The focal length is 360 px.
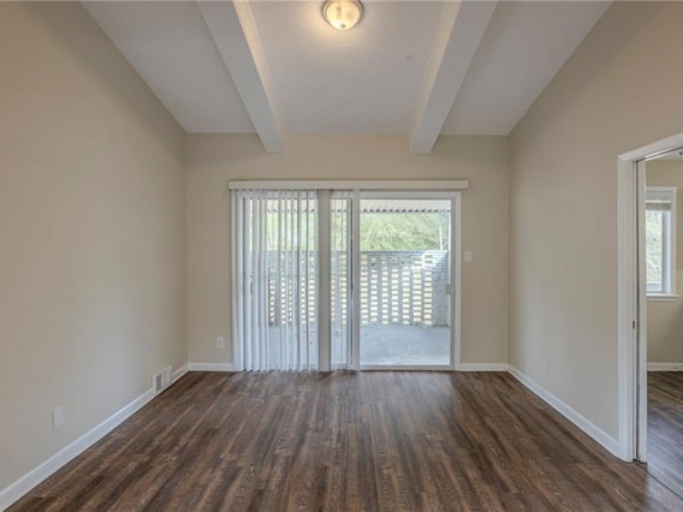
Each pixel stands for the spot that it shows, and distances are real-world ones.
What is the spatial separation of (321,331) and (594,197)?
2.94m

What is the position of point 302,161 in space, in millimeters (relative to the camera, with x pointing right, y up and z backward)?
(-442, 1088, -4112)

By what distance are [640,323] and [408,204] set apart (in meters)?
2.46

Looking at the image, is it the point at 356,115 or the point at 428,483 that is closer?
the point at 428,483

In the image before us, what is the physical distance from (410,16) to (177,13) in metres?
1.66

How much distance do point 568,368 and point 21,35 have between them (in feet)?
14.4

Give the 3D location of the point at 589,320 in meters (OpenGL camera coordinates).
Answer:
(1.91, -0.49, -2.65)

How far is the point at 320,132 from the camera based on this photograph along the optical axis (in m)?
4.06

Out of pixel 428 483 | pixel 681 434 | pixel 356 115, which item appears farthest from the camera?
pixel 356 115

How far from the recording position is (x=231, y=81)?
3287 mm

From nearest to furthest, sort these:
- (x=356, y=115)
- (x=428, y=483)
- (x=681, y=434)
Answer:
(x=428, y=483), (x=681, y=434), (x=356, y=115)

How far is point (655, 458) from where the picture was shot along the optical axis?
89.8 inches

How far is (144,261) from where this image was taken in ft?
11.0

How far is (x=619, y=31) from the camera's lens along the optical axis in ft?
7.50

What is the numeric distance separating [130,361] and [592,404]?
3.75 meters

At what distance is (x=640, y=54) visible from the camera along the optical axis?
214cm

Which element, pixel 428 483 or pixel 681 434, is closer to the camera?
pixel 428 483

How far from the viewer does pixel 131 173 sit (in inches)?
124

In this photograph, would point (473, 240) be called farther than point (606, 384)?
Yes

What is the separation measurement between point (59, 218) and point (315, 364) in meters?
2.76

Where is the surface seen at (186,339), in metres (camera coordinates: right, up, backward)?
(-1.78, -0.97, -4.20)

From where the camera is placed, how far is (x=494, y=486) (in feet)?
6.76

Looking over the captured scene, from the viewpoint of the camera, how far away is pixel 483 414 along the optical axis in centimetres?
300
